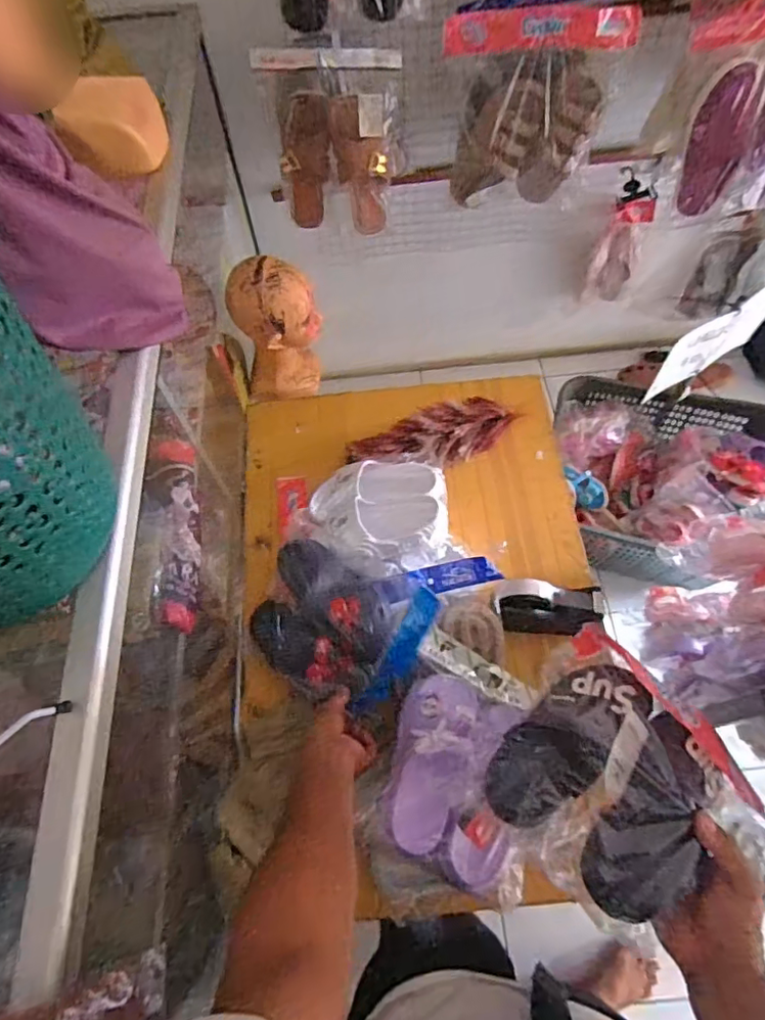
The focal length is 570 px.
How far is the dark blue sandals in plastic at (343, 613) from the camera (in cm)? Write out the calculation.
Edge pixels: (255, 608), (411, 675)
True size ~ 23.3 cm
Size in the image = sqrt((411 - 255)**2 + (675 - 608)**2) = 170 px
Depth = focal length * true size / size in the image = 570 * 23.3 / 170 = 78.1 cm
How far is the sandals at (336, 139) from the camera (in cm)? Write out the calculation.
Edge pixels: (315, 45), (315, 228)
True size ~ 33.7 cm
Size in the image = 228 - 45 = 183 px
Depth = focal length * true size / size in the image = 570 * 33.7 / 183 = 105.0 cm
